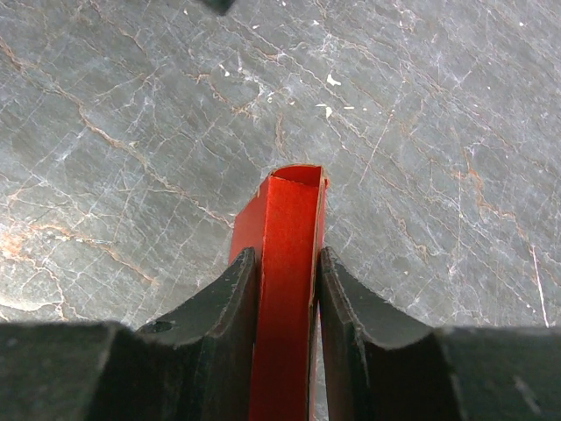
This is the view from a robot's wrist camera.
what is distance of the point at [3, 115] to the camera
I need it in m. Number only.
0.196

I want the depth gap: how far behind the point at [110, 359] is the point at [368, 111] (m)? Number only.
0.239

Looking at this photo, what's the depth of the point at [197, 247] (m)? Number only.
0.213

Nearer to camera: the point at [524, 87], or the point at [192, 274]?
point at [192, 274]

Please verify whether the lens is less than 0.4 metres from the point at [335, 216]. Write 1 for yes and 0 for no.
1

